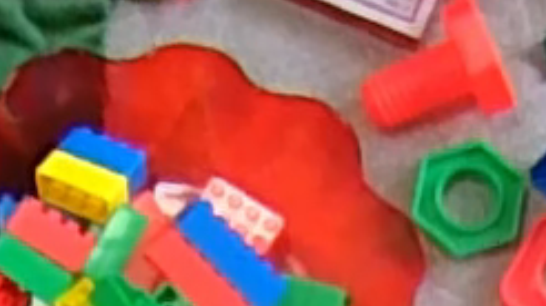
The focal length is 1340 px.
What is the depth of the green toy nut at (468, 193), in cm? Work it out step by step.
Edge pixels: (468, 141), (468, 258)
Physical size ≈ 4.6 cm
Size in the image = 258 - 141 = 117 px
Depth = focal length · physical size / size in the image = 1340 · 4.6 / 117 = 52.7 cm
